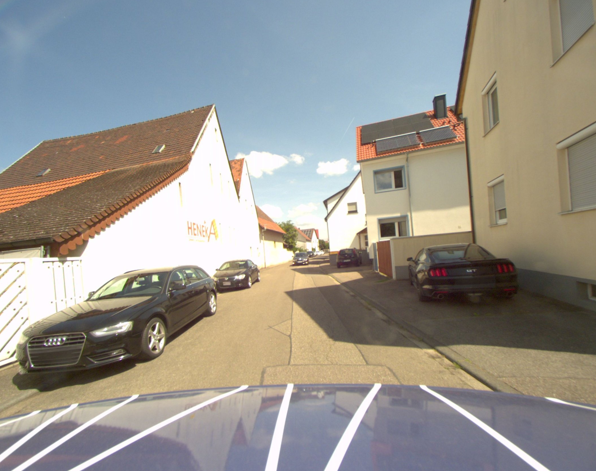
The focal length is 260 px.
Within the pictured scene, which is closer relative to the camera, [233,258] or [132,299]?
[132,299]

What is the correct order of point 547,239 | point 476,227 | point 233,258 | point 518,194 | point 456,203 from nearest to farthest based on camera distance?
point 547,239
point 518,194
point 476,227
point 456,203
point 233,258

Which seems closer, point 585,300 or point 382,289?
point 585,300

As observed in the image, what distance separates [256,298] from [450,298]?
251 inches

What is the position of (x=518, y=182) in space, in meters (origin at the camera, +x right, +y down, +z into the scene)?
(5.51, -1.30, 6.72)

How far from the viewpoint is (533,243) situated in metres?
6.24

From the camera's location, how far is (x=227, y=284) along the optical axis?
36.3 feet

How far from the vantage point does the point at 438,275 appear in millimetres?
5682

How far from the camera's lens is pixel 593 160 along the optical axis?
15.4 ft

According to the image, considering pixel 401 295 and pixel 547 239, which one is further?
pixel 401 295

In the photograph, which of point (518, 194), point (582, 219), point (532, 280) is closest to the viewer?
point (582, 219)

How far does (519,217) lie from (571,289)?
7.50 ft

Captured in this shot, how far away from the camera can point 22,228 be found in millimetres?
6162

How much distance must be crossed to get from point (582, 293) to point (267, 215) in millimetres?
37797

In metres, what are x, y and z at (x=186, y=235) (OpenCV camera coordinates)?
(-4.57, 0.02, 10.53)

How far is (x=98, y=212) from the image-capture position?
20.7 ft

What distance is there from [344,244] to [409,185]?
1389 centimetres

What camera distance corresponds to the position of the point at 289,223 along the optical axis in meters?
50.6

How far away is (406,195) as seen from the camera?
593 inches

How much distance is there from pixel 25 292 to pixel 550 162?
33.9ft

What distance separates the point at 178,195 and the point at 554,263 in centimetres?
1143

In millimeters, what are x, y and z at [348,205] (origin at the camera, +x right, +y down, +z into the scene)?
(5469, -3138, 28353)

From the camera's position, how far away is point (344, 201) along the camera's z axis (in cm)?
2841
